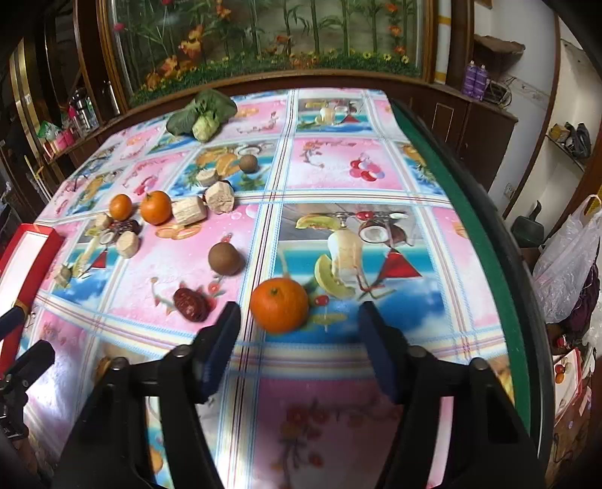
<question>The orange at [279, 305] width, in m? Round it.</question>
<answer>Looks like 0.03 meters.</answer>
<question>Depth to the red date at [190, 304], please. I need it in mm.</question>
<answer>Maybe 137 millimeters.</answer>
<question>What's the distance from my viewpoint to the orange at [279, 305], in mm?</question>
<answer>The depth is 119 millimeters.</answer>
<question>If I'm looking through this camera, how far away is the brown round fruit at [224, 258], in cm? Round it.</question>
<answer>Close to 15 centimeters.</answer>
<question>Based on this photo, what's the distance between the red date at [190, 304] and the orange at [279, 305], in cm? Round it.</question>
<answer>Roughly 6 centimeters in a straight line.</answer>
